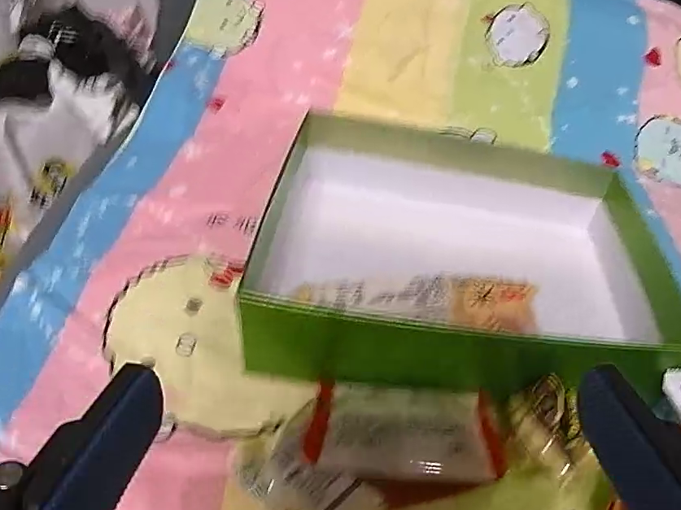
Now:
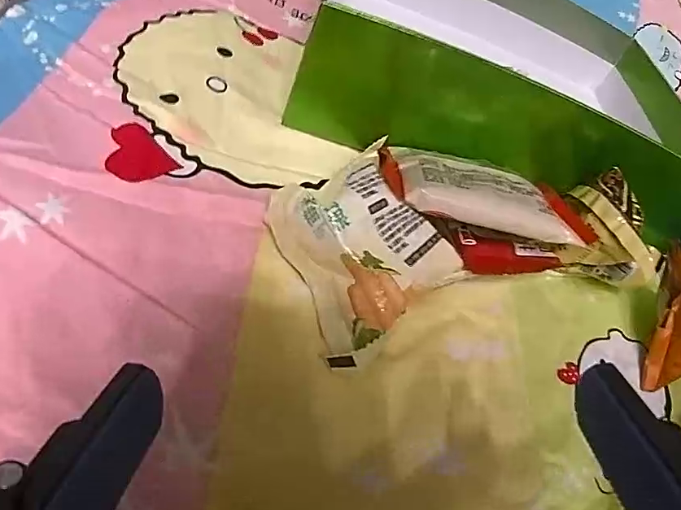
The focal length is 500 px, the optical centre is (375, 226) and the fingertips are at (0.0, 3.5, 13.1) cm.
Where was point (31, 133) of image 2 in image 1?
[45, 409]
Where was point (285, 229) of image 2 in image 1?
[235, 485]
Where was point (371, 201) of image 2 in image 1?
[290, 469]
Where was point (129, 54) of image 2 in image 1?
[114, 322]
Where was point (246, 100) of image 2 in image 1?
[212, 354]
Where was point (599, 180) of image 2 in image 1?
[534, 390]
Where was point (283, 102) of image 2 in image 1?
[247, 348]
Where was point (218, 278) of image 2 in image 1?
out of view
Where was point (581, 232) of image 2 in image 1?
[497, 463]
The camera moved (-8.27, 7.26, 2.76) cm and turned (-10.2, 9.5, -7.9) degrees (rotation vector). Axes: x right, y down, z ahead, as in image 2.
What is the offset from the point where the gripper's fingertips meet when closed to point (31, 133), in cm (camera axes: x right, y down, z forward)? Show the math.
In image 1: (45, 409)
Lens distortion: too large to triangulate
Depth by eye: about 16.5 cm
Right of the camera: about -14.0 cm
Down from the camera: about -3.8 cm
Offset = (right, down, depth) - fingertips = (-14.0, -3.8, 16.5) - (0.0, 3.5, 13.1) = (-14.0, -7.3, 3.4) cm
Is that point where the fingertips would close? no
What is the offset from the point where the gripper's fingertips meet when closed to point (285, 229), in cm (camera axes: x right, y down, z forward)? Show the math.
In image 1: (235, 485)
Lens distortion: too large to triangulate
Depth by eye: about 18.5 cm
Right of the camera = (x - centre x) * depth / focal length = (285 - 375) * 18.5 / 500 = -3.3 cm
Down from the camera = (y - centre y) * depth / focal length = (229 - 226) * 18.5 / 500 = 0.1 cm
Offset = (right, down, depth) - fingertips = (-3.3, 0.1, 18.5) - (0.0, 3.5, 13.1) = (-3.3, -3.4, 5.4) cm
Is that point where the fingertips would close? no
